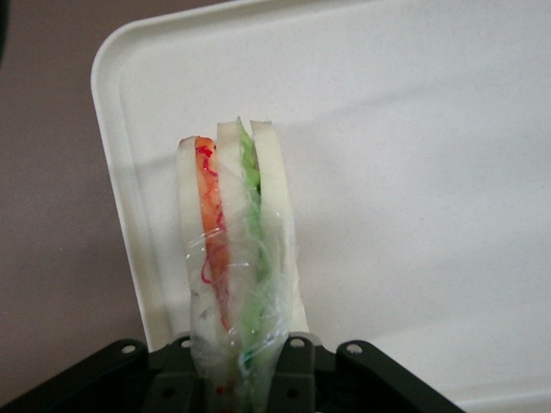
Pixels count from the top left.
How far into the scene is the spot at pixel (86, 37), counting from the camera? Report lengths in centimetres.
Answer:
~19.8 centimetres
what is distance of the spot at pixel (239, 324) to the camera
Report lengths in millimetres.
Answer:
~107 millimetres
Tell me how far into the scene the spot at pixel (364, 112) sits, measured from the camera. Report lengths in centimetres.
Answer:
~19.4 centimetres
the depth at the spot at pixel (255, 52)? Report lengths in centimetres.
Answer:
~19.2 centimetres
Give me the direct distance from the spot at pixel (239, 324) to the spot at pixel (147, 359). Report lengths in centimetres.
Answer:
~3.6 centimetres
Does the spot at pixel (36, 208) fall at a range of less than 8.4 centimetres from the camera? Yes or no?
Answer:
No
